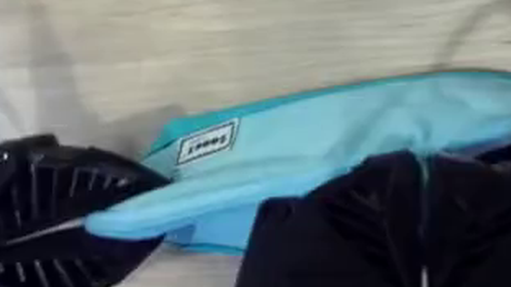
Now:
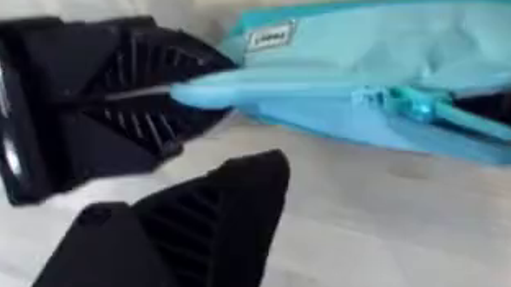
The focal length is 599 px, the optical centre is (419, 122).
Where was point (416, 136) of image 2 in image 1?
moved
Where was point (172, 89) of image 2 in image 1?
[88, 221]
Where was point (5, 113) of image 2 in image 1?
out of view
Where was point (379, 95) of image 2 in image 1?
moved
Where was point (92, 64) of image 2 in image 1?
out of view
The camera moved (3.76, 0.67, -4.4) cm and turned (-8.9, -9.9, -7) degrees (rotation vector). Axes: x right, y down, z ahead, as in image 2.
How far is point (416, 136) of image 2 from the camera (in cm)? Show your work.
Match in image 1: it moved, so can't triangulate
Depth: about 26.7 cm
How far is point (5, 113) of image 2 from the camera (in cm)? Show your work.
Match in image 1: out of view, so can't triangulate
Depth: about 31.1 cm
